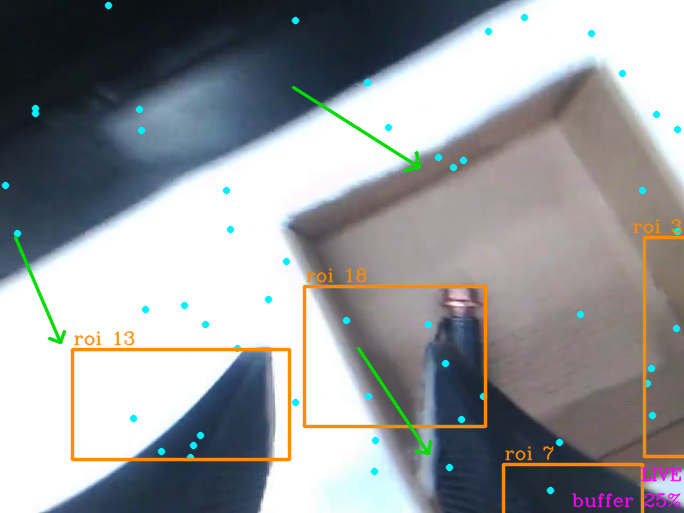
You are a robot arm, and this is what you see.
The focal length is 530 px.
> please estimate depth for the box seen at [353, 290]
~0.337 m
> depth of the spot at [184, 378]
~0.340 m
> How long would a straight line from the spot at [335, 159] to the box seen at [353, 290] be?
~0.090 m
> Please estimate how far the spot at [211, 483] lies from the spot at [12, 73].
~0.430 m
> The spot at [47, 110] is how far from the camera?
~0.411 m
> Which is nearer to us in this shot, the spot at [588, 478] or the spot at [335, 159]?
the spot at [588, 478]
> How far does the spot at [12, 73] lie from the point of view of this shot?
~0.398 m
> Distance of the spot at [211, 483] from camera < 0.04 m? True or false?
false
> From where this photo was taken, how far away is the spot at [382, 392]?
~0.320 m
